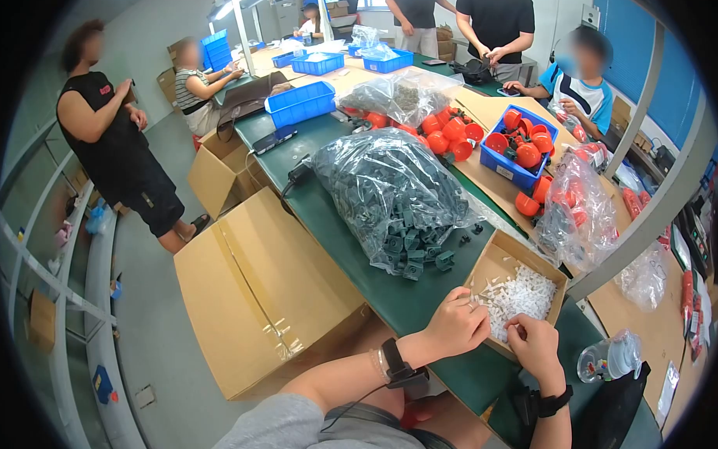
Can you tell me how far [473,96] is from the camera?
79.9 cm

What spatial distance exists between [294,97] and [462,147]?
664mm

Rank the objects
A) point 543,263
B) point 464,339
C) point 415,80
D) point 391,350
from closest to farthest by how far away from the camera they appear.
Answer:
point 464,339, point 391,350, point 543,263, point 415,80

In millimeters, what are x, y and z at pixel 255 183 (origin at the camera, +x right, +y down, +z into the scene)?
(-380, -150, 813)

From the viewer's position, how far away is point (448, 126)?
1.749ft

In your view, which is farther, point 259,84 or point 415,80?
point 259,84

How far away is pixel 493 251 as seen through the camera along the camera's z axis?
415 mm

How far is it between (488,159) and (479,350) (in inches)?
18.54

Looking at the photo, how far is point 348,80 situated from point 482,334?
1149 millimetres

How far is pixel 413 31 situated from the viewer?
59.44 inches

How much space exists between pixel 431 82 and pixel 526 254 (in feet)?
1.724

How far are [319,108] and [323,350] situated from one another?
0.754 meters

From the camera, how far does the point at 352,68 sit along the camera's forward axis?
3.652ft

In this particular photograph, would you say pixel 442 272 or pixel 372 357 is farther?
pixel 442 272

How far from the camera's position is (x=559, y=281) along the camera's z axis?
13.05 inches

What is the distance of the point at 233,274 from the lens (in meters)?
0.540

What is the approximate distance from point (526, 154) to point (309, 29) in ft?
8.829

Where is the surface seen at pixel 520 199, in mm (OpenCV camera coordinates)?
(367, -59, 454)

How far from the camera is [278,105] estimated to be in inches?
32.35

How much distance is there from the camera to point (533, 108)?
2.448 ft

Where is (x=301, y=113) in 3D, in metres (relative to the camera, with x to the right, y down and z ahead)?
(-0.199, -0.379, 0.741)

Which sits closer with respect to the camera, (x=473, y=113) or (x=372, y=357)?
(x=372, y=357)

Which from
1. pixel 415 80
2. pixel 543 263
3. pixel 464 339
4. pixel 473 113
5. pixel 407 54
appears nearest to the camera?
pixel 464 339
